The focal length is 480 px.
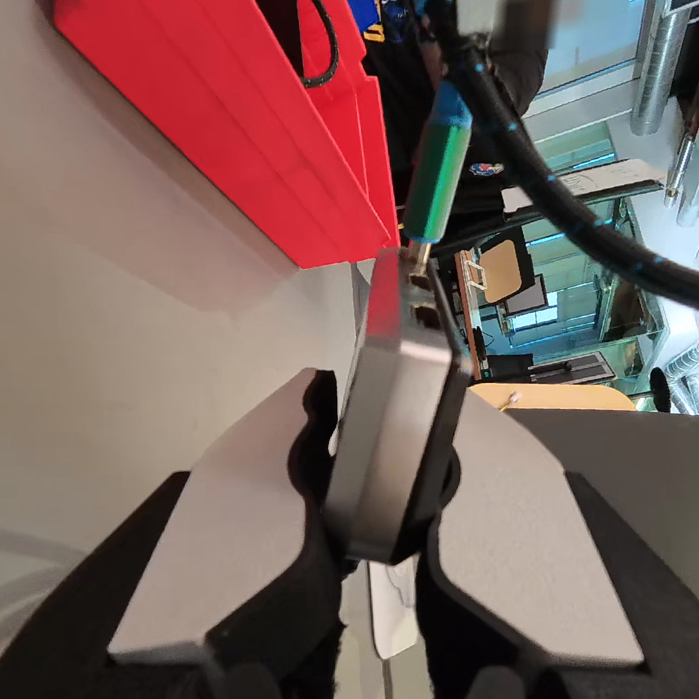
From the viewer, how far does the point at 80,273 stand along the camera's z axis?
0.818 feet

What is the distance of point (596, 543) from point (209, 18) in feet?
0.968

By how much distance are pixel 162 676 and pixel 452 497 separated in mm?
52

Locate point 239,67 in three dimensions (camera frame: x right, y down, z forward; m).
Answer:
(-0.059, -0.149, 0.295)

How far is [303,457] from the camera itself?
0.311ft

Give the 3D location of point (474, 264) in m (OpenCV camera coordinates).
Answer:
(0.787, -0.488, 3.047)

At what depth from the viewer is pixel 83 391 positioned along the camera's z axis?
0.229 m

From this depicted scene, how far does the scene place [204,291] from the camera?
1.119ft

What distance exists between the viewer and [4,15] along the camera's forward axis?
0.835ft

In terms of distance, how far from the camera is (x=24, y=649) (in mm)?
59

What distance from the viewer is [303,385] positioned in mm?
120

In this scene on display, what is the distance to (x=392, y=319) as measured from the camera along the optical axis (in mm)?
87

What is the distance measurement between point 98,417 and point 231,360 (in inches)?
4.96

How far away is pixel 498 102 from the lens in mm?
101

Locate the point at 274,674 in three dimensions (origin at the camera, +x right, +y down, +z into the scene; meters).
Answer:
(-0.011, 0.050, 0.066)
